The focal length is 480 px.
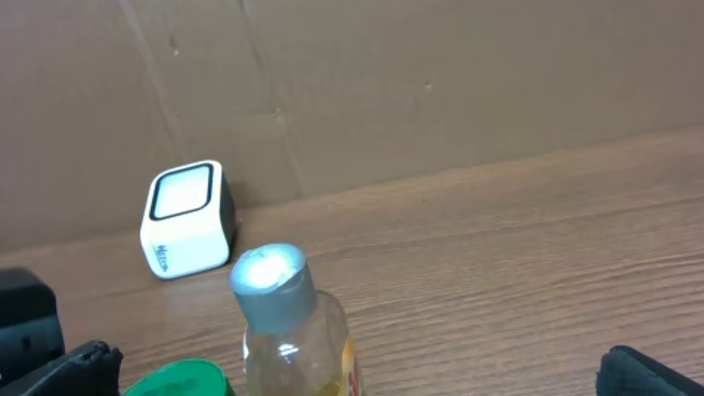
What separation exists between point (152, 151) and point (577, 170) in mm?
546

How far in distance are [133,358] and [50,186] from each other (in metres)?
0.398

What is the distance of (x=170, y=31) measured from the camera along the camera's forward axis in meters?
0.585

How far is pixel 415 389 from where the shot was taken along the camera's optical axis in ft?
1.062

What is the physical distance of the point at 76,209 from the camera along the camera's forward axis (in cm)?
71.7

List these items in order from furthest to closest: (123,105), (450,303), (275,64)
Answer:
(123,105) > (275,64) > (450,303)

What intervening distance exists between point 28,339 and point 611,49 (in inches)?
23.59

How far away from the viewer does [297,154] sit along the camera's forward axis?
2.097ft

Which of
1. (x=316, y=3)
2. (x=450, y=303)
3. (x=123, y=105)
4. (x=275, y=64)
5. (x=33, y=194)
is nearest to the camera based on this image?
(x=450, y=303)

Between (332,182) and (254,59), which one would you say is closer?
(254,59)

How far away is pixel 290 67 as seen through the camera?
1.930ft

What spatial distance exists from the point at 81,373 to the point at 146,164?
25.05 inches

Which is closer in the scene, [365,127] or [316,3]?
[316,3]

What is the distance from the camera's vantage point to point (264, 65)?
0.591 meters

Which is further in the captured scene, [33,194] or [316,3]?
[33,194]

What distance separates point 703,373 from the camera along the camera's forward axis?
278 millimetres

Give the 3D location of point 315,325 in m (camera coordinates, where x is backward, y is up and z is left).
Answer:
(-0.197, -0.052, 0.015)

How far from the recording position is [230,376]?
1.246 feet

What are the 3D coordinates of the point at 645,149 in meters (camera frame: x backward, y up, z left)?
(-0.545, 0.056, -0.345)

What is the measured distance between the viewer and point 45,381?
0.076m

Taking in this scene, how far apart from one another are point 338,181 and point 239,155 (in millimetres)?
137

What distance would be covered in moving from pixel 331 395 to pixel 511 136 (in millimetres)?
477

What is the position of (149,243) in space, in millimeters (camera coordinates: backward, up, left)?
(-524, -48, 218)
